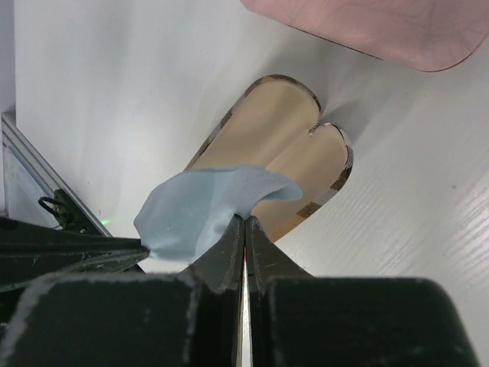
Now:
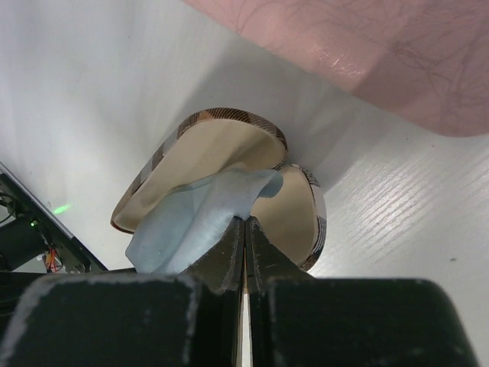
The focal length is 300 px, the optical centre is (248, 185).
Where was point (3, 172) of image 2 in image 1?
[60, 187]
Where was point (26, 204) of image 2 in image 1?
[77, 214]
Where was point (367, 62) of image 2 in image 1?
[376, 26]
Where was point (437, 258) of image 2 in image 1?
[445, 188]
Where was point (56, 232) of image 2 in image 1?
[101, 240]
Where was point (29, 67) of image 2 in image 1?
[112, 88]
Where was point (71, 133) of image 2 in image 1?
[136, 138]
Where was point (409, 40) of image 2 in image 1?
[401, 10]
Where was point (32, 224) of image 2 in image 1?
[81, 231]
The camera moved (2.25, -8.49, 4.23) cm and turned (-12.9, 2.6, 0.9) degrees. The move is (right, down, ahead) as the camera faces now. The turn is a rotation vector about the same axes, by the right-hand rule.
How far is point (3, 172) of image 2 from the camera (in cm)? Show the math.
In image 1: (60, 187)
Lens distortion: small
Without the rotation = (60, 187) rotated by (12.9, -2.6, -0.9) degrees = (35, 121)
Shift in y = 121 − 172 = -51 px
Pixels from centre = 121 − 185 = -64 px
Depth = (focal length × move down − pixels from centre × move ahead) / shift = (300 × (-8.49) − (-64) × 4.23) / (-51) = (-2547 − (-270.72)) / (-51) = -2276.28 / (-51) = 44.6 cm
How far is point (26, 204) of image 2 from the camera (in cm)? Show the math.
In image 1: (77, 214)
Lens distortion: small
Without the rotation = (77, 214) rotated by (12.9, -2.6, -0.9) degrees = (58, 149)
Shift in y = 149 − 204 = -55 px
Pixels from centre = 149 − 185 = -36 px
Depth = (focal length × move down − pixels from centre × move ahead) / shift = (300 × (-8.49) − (-36) × 4.23) / (-55) = (-2547 − (-152.28)) / (-55) = -2394.72 / (-55) = 43.5 cm
